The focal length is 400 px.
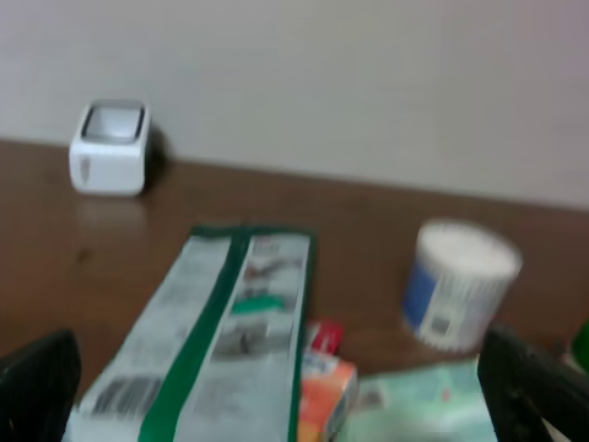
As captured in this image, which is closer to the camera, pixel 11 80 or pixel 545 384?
pixel 545 384

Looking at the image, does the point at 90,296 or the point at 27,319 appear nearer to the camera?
the point at 27,319

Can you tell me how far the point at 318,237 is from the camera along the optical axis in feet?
1.542

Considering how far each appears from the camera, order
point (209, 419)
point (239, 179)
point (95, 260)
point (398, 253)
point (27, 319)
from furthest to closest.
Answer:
1. point (239, 179)
2. point (398, 253)
3. point (95, 260)
4. point (27, 319)
5. point (209, 419)

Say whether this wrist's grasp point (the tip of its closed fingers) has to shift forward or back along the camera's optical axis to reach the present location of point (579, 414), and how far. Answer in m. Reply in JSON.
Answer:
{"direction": "back", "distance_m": 0.032}

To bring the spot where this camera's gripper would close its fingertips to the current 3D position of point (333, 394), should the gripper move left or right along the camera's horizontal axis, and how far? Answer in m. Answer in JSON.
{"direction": "right", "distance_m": 0.027}

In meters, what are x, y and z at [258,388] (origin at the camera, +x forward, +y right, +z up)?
(0.225, -0.021, -0.095)

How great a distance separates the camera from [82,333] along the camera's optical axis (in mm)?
302

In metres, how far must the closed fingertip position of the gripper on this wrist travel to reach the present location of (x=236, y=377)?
0.153

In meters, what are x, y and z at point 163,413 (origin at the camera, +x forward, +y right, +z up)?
(0.210, -0.070, -0.103)

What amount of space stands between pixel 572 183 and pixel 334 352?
517mm

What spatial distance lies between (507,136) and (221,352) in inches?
20.60

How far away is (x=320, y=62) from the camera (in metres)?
0.541

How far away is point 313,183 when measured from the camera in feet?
1.969

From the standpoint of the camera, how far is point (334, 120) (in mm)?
580

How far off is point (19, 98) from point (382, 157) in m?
0.558

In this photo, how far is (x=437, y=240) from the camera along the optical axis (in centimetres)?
33.2

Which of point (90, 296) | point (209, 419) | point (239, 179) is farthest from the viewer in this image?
point (239, 179)

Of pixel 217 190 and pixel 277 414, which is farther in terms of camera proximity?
pixel 217 190

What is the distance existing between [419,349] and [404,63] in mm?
379

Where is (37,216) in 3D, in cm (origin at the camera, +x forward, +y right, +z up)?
(43.1, -28.9, 0.5)

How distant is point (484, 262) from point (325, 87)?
0.345m

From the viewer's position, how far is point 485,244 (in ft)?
1.084

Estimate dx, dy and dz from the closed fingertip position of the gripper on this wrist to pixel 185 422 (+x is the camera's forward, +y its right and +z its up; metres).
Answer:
(0.110, -0.052, -0.071)

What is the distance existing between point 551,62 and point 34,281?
25.70 inches

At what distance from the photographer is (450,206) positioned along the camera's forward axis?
1.917 ft

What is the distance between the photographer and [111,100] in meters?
0.575
